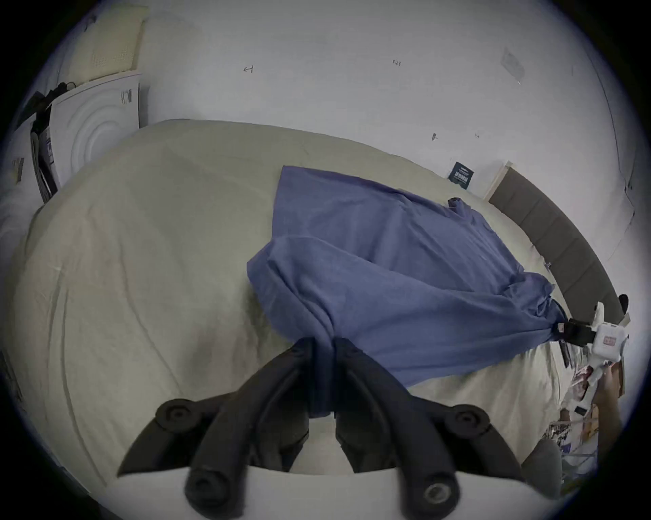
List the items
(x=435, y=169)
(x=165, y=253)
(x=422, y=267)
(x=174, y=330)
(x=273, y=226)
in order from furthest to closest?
(x=435, y=169) > (x=422, y=267) > (x=273, y=226) > (x=165, y=253) > (x=174, y=330)

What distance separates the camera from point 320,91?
2.109 ft

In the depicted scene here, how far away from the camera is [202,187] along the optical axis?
247mm

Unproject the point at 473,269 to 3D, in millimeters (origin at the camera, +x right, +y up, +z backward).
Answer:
(268, -16, -283)

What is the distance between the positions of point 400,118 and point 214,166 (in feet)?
2.907

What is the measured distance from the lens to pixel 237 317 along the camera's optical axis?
14.6cm

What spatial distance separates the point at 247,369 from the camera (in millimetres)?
123

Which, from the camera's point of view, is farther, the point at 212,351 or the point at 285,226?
the point at 285,226

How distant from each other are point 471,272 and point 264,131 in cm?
74.6

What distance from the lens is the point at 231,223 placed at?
21.2 cm

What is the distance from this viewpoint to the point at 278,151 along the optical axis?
0.425 meters

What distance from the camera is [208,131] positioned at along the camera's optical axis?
481 millimetres

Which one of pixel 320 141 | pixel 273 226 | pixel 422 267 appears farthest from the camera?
pixel 320 141

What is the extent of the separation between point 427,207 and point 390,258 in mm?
241

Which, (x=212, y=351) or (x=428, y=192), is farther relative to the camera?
(x=428, y=192)

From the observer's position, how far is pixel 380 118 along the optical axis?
0.737m

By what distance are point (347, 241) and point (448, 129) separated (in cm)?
104.9

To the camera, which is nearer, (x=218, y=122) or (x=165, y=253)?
(x=165, y=253)

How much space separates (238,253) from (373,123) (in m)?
0.922

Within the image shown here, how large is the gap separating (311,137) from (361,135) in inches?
12.08

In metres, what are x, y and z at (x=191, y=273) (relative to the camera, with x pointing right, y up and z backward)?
(-0.131, -0.012, -0.157)

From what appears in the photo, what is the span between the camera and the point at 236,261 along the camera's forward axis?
7.09 inches

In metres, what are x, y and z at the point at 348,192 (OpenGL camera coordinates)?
(0.039, 0.121, -0.326)
